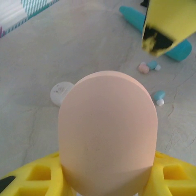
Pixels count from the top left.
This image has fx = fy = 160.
Q: is the camera less than 70 cm away from the spot at <164, 79>
1. Yes
2. No
A: 1
Q: is the camera less than 2.8 cm away from the pink case at <107, 134>
1. No
2. Yes
A: 1
Q: is the camera less than 11 cm away from the spot at <140, 120>
1. Yes
2. No
A: 1
